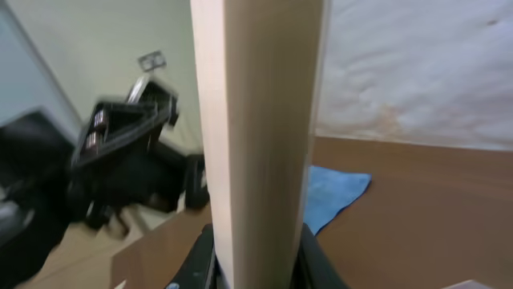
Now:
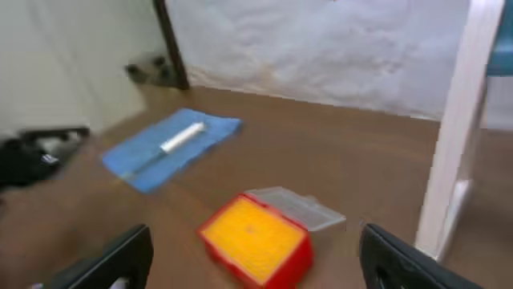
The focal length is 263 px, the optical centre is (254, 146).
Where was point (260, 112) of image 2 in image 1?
[388, 163]
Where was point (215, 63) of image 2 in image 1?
[321, 112]
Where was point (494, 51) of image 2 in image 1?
out of view
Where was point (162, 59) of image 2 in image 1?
hidden
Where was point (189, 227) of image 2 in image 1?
out of view
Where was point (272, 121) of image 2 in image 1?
[409, 175]
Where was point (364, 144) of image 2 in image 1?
out of view
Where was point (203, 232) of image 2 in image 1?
out of view
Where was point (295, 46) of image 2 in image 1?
[429, 85]
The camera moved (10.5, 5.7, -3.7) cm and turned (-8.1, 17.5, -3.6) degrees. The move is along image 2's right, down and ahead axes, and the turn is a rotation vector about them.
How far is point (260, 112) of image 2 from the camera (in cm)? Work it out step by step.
Same point in image 1: (388, 163)
Lens distortion: small
Corrected for the turn = (388, 163) rotated by (8.1, -17.5, 3.6) degrees = (298, 131)
Shift in x = 298 - 260 = 38 px
Pixels from centre = 298 - 254 = 44 px
Depth = (focal length * move right - pixels from centre * move ahead) / shift = (263 * 10.5 - 44 * (-3.7)) / 38 = (2761.5 - (-162.8)) / 38 = 2924.3 / 38 = 77.0 cm
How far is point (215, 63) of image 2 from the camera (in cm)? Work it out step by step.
Same point in image 1: (321, 112)
Lens distortion: small
Corrected for the turn = (321, 112) rotated by (8.1, -17.5, 3.6) degrees = (243, 76)
Shift in x = 243 - 215 = 28 px
Pixels from centre = 243 - 254 = -11 px
Depth = (focal length * move right - pixels from centre * move ahead) / shift = (263 * 10.5 - (-11) * (-3.7)) / 28 = (2761.5 - 40.7) / 28 = 2720.8 / 28 = 97.2 cm
